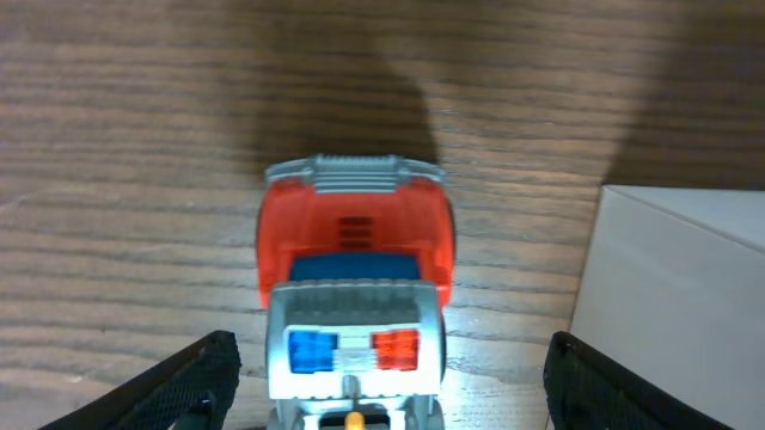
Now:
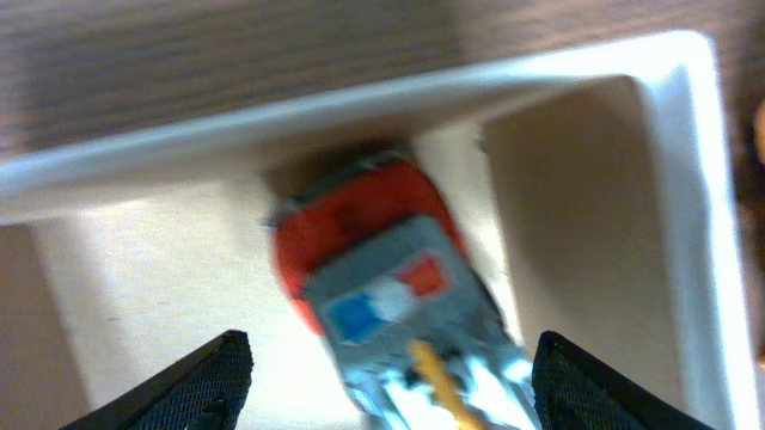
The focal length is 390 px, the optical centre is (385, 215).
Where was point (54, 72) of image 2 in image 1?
[690, 45]
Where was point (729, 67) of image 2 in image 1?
out of view
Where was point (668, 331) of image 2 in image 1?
out of view
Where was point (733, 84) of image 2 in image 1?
out of view
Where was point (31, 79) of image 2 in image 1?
[666, 47]
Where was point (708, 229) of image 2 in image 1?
out of view
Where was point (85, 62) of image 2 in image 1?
[723, 43]
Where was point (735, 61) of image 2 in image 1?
out of view
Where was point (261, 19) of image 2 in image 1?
out of view
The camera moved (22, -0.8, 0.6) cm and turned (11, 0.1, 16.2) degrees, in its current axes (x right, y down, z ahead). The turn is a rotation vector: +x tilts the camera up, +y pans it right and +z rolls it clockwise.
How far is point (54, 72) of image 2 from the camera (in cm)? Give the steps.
In image 1: (690, 45)
Lens distortion: small
Without the rotation = (690, 45) rotated by (-11, -0.1, -16.2) degrees = (620, 57)
Shift in x = 620 − 54 = 566 px
Pixels from centre = 620 − 385 = 235 px
Depth = (focal length × move right − pixels from centre × move ahead) / shift = (390 × 22 − 235 × 0.6) / 566 = (8580 − 141) / 566 = 8439 / 566 = 14.9 cm
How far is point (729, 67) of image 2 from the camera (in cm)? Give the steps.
In image 1: out of view, so can't triangulate
Depth by eye ≈ 17.6 cm
